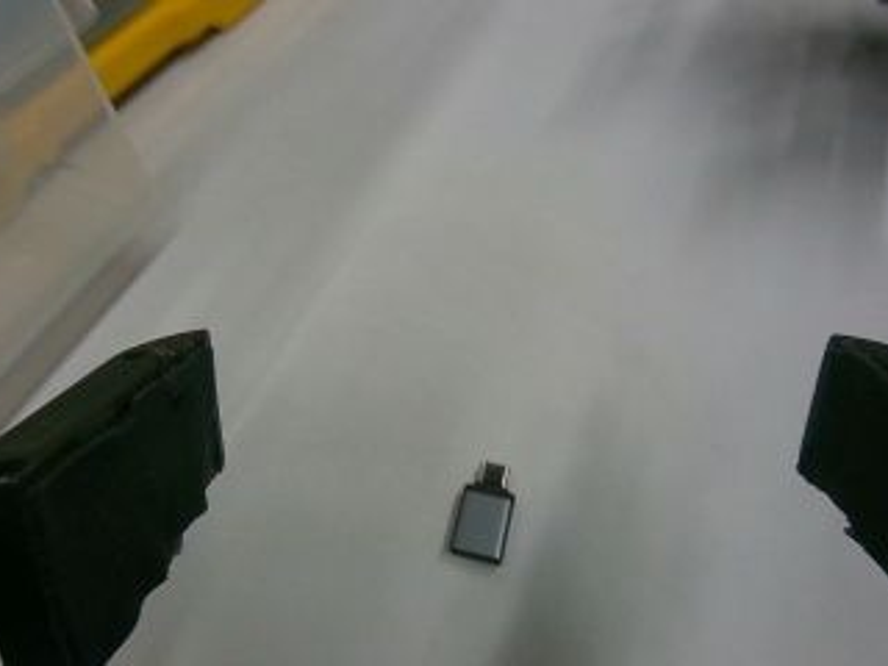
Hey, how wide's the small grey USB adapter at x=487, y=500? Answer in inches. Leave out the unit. 0.6
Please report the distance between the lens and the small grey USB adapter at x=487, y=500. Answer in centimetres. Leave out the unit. 16.3
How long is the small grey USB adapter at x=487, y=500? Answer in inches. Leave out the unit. 1.0
